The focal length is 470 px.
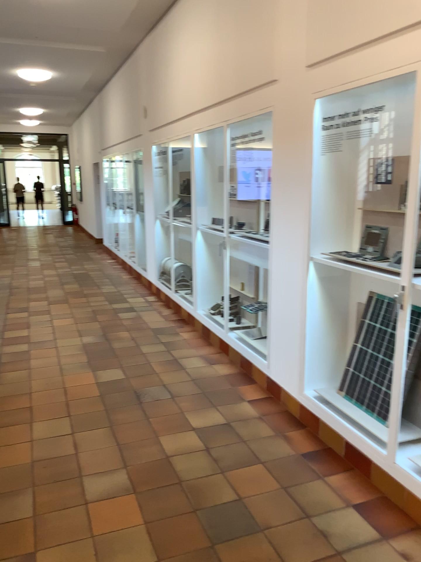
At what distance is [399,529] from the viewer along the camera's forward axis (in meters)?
2.21

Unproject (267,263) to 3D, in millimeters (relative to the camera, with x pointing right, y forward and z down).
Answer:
(431, 3467, -85)

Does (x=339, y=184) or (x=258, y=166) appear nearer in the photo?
(x=339, y=184)

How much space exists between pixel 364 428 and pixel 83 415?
1882 mm

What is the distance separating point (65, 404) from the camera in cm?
344

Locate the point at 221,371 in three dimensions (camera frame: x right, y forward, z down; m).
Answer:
(0.10, 4.06, 0.84)

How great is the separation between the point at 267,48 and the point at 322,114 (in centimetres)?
67

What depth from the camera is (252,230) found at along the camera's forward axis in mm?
4473

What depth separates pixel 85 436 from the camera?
301cm

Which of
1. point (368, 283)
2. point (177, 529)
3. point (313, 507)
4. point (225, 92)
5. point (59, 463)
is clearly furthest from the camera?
point (225, 92)

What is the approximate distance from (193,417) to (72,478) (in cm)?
95

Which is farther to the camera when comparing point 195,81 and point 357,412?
point 195,81

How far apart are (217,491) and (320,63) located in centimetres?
245

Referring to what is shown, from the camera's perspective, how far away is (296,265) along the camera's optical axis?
3.19 m

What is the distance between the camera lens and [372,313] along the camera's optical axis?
9.66ft

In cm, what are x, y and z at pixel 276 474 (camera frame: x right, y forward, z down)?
(38, 263, 113)

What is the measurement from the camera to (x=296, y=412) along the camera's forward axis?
326 centimetres

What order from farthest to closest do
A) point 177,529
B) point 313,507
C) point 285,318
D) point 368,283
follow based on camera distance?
point 285,318, point 368,283, point 313,507, point 177,529

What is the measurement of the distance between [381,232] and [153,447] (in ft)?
6.30

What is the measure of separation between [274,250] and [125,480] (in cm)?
180

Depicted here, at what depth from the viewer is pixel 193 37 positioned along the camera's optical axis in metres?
4.52

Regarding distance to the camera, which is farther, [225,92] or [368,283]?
[225,92]

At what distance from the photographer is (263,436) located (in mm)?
3008
